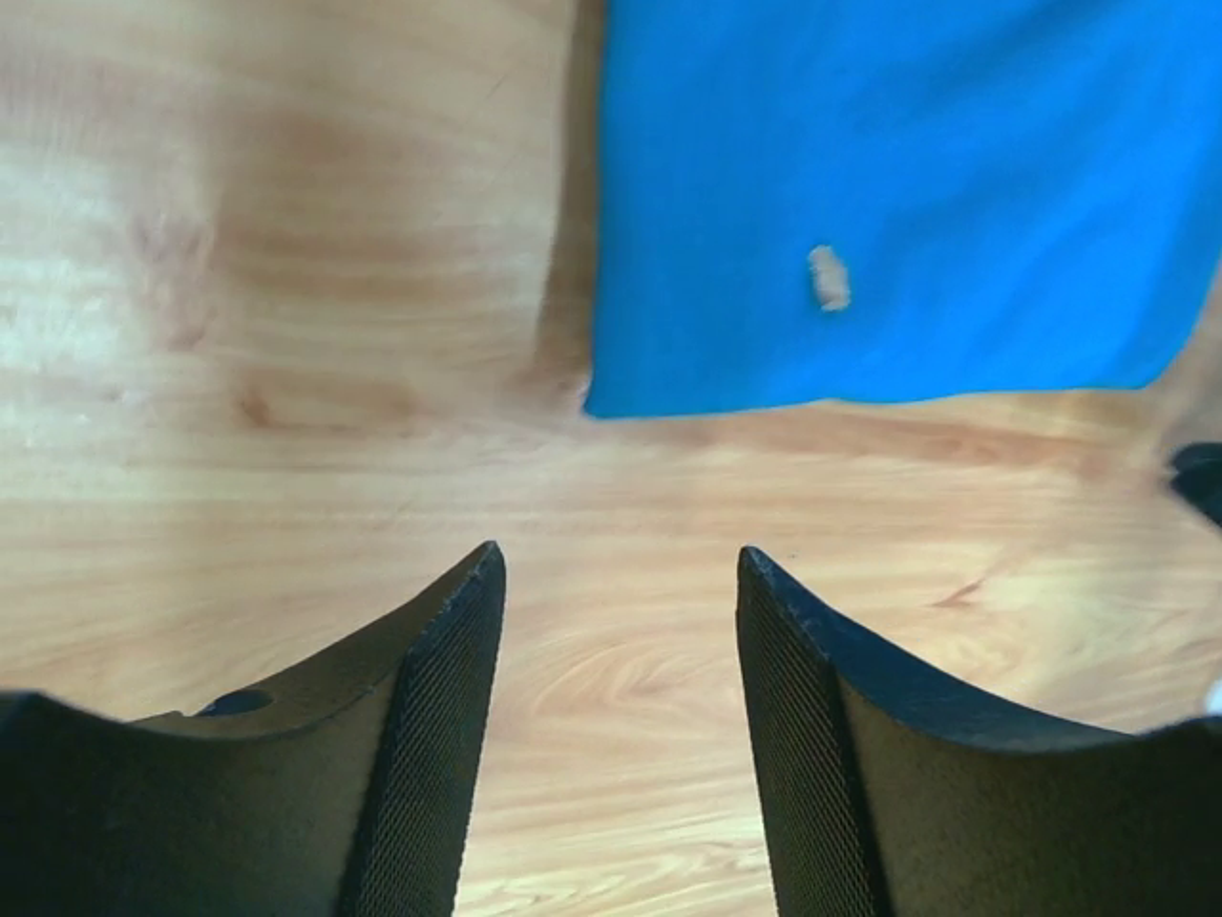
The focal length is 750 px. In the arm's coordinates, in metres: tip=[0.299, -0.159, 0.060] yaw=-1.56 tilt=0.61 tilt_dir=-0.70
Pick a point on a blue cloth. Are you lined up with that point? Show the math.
Blue cloth: at (1003, 163)
Where the gripper would land if lowered vertically: (537, 470)
Gap right in the image ~ 0.131 m
Gap up in the image ~ 0.074 m
Image right, in the arm's axes = (cos(yaw), sin(yaw)) = (cos(-1.56), sin(-1.56)) = (0.011, -1.000)
Image up, in the arm's axes = (-sin(yaw), cos(yaw)) = (1.000, 0.011)
Move = gap right * image right + gap up * image up = 0.131 * (0.011, -1.000) + 0.074 * (1.000, 0.011) = (0.075, -0.130) m
Goal = tip + move = (0.299, -0.159) + (0.075, -0.130) = (0.374, -0.289) m
Length of the move = sqrt(0.075**2 + (-0.130)**2) = 0.150 m
Lined up (within 0.02 m)? 0.150 >= 0.02, so no
